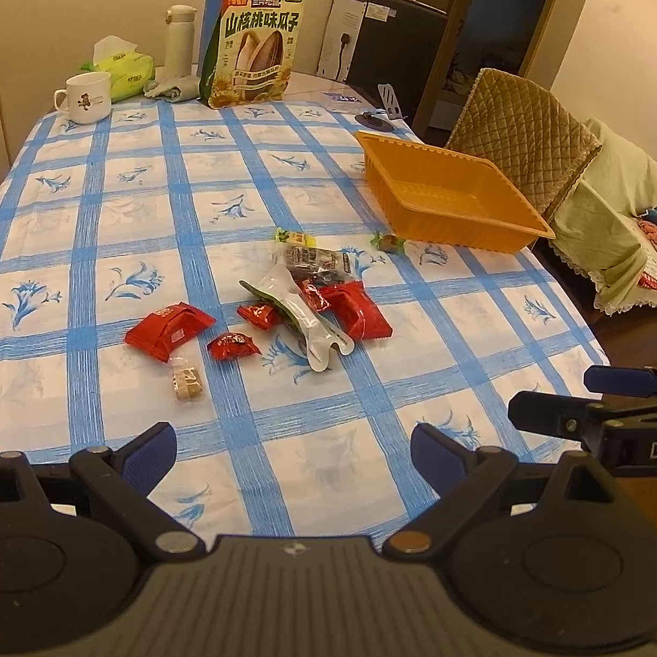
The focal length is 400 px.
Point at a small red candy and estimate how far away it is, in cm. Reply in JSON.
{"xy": [231, 345], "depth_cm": 32.4}
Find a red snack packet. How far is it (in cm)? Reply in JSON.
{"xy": [172, 326], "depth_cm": 31.6}
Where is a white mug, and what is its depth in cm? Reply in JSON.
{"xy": [89, 92], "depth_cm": 53.1}
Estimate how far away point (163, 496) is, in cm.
25.1
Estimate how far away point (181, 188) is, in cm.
48.2
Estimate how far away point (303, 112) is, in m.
0.730
